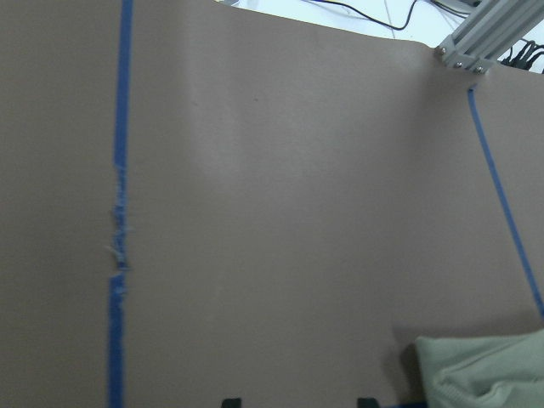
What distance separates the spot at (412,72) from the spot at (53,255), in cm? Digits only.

42.1

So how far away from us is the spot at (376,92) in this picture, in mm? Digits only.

439

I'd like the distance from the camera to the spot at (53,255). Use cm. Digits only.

27.6

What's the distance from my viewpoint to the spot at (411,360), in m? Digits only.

0.330

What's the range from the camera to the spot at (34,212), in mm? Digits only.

282

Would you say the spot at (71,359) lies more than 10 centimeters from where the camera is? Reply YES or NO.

YES.

